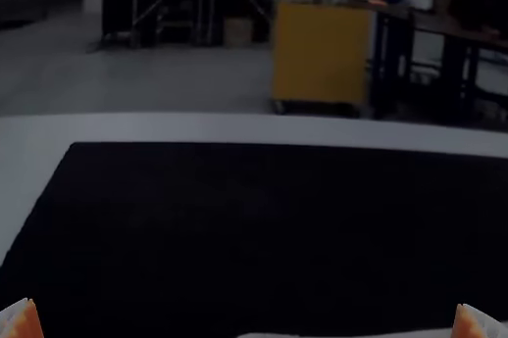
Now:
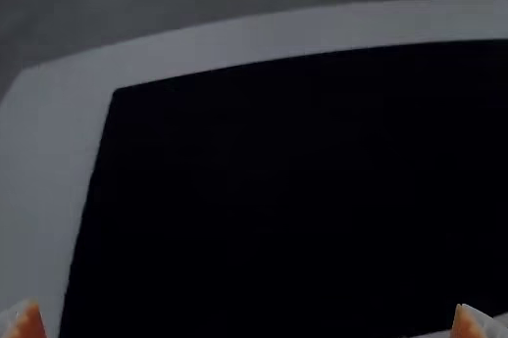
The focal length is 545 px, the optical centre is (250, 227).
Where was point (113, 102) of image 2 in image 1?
[69, 151]
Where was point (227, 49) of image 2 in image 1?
[176, 130]
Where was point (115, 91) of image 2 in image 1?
[72, 143]
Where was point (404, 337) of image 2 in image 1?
[298, 336]
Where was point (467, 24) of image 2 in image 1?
[402, 135]
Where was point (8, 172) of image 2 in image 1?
out of view
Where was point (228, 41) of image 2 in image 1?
[178, 124]
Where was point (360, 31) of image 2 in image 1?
[299, 131]
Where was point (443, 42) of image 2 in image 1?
[375, 145]
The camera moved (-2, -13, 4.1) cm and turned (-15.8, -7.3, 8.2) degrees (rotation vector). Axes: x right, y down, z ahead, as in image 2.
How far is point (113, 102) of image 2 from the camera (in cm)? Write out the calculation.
Same point in image 1: (69, 151)
Lens distortion: too large to triangulate
Depth ≈ 77.3 cm
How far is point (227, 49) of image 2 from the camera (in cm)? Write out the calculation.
Same point in image 1: (176, 130)
Lens distortion: too large to triangulate
Depth ≈ 86.6 cm
